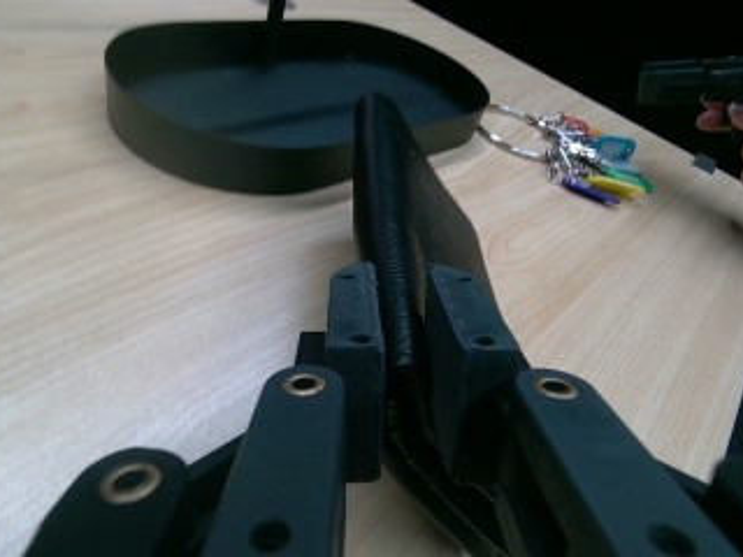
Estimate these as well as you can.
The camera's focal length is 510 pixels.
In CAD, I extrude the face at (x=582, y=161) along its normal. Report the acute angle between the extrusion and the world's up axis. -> roughly 4 deg
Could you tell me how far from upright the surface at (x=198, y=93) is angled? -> roughly 89 deg
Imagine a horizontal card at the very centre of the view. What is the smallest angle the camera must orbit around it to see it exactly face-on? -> roughly 50 deg
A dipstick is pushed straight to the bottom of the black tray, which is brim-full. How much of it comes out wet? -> roughly 2.8 centimeters
